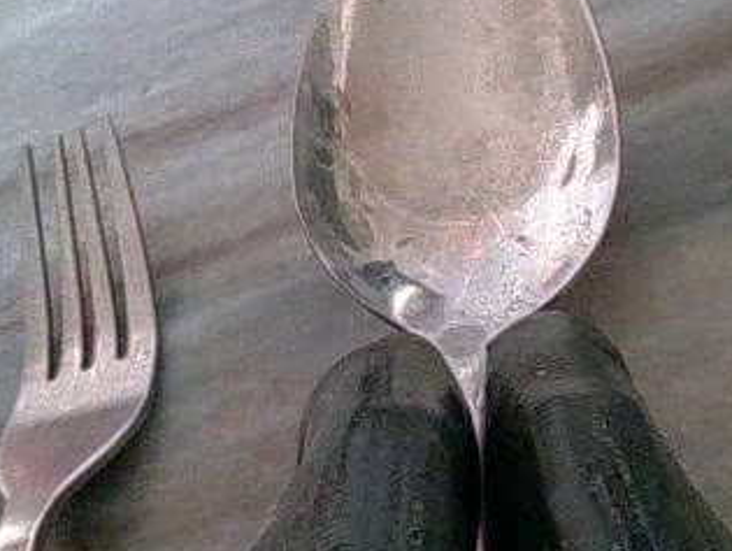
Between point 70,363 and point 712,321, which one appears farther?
point 70,363

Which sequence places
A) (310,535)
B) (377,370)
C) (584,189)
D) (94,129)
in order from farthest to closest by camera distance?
(94,129), (584,189), (377,370), (310,535)

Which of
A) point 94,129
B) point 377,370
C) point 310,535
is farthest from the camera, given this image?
point 94,129

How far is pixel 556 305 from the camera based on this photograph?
4.56 inches

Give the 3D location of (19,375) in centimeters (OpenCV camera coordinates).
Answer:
(-5.0, 1.4, 13.6)

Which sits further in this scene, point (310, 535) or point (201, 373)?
point (201, 373)

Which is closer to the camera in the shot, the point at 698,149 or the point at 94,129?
the point at 698,149

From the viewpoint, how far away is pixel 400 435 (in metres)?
0.076

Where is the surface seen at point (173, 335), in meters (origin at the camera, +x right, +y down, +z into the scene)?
(-0.027, 0.008, 0.132)

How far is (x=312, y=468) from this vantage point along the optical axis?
0.076 m

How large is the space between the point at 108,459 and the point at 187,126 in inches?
2.69

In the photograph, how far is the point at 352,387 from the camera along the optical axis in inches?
3.56

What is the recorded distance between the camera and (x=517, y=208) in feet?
0.381

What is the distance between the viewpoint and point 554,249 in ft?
0.374

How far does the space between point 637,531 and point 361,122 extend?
0.225 ft

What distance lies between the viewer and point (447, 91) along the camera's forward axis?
0.118 metres

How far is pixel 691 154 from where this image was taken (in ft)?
0.395

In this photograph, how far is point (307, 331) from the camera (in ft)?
0.404

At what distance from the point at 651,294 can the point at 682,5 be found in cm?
5.5

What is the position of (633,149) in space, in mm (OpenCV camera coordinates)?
(35, -17, 124)

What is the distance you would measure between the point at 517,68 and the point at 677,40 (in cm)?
3.3

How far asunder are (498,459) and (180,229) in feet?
0.253

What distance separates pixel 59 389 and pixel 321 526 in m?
0.072
